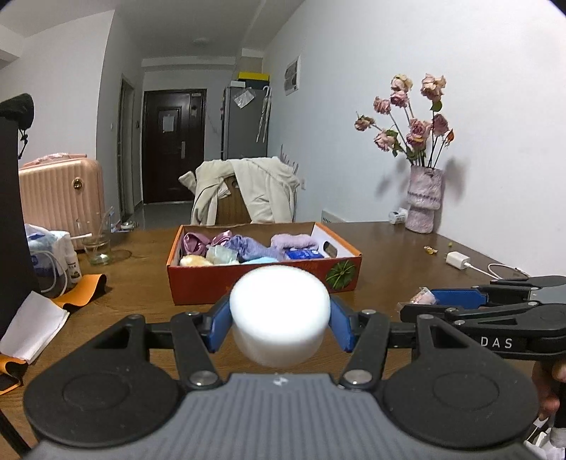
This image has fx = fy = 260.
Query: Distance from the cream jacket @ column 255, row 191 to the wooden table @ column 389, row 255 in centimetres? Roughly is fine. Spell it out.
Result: eighty-three centimetres
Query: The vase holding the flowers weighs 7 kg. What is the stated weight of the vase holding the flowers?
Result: The stated weight of the vase is 7 kg.
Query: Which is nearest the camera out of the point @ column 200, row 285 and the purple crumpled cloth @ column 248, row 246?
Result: the point @ column 200, row 285
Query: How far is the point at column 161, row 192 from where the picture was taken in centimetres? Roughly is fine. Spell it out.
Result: four hundred forty-nine centimetres
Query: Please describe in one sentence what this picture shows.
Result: The picture shows a wooden table in a white-walled room, with a box of assorted items on it, a vase of flowers to the right, a garment draped over a chair behind it, and black gripper parts in the foreground.
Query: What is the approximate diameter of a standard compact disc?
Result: About 12 centimetres.
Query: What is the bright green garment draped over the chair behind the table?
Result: The garment draped over the chair is cream rather than bright green.
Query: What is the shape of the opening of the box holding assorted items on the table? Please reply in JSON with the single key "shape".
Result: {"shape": "rectangular"}
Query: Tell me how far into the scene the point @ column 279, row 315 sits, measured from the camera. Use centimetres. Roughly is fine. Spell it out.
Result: twelve centimetres
